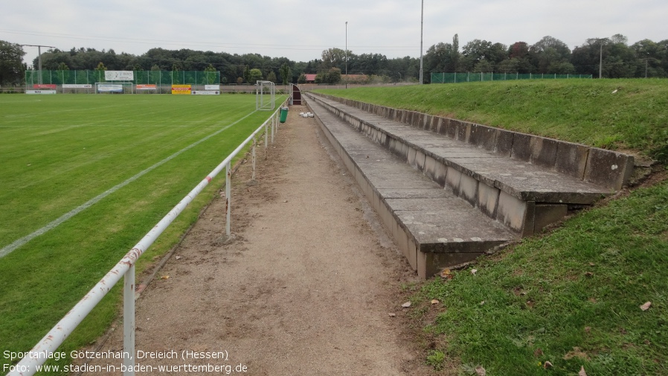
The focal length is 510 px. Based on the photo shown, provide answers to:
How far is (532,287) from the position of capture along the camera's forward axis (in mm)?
3414

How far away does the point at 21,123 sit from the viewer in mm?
20203

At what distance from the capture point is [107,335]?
3590 mm

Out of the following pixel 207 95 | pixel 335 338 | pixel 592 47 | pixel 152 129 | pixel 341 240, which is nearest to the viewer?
pixel 335 338

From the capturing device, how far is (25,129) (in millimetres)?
18078

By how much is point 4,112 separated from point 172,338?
28.4m

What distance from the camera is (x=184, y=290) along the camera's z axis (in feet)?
14.7

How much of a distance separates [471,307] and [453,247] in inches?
33.3

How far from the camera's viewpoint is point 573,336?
108 inches

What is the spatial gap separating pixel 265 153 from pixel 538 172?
8.43 metres

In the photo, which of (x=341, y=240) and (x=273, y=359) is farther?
(x=341, y=240)

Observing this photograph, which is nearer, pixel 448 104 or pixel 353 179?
pixel 353 179

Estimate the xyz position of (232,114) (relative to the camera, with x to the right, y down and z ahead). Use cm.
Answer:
(-566, -410, 2867)

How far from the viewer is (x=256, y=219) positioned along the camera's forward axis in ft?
22.7

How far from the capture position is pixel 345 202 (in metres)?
7.88

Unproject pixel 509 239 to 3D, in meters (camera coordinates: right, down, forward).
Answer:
(1.48, 0.43, 4.32)

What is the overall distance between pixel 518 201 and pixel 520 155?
7.24ft

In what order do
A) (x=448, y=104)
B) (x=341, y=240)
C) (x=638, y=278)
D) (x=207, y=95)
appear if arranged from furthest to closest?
(x=207, y=95), (x=448, y=104), (x=341, y=240), (x=638, y=278)

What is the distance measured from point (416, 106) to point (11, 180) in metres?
9.53

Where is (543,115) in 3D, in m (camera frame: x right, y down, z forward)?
(2.76, -0.95, 6.78)

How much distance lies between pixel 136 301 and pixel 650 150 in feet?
14.6

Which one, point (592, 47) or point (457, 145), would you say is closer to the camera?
point (457, 145)

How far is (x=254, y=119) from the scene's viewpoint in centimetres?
2495
